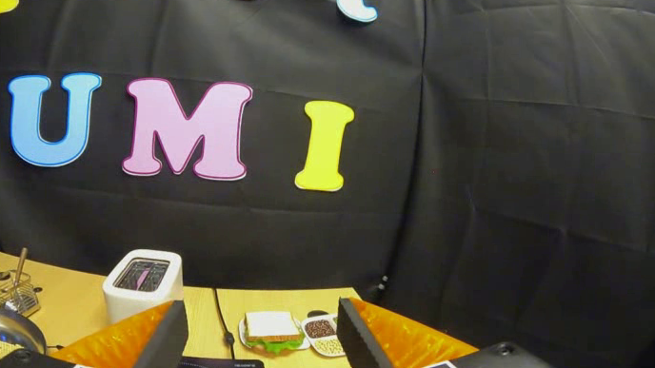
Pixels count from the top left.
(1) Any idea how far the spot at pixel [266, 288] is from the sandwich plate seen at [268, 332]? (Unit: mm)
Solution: Around 452 mm.
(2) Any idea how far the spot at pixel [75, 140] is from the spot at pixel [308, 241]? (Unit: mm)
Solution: Around 824 mm.
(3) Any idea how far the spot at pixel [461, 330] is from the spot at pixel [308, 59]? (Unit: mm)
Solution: Around 1119 mm.
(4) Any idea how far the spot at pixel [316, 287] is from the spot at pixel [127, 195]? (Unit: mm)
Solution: Around 719 mm.
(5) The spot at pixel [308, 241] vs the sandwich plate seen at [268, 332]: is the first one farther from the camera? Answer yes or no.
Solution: Yes.
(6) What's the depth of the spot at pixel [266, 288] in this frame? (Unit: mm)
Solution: Around 965 mm.
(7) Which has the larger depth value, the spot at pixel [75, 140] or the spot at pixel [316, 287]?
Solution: The spot at pixel [316, 287].
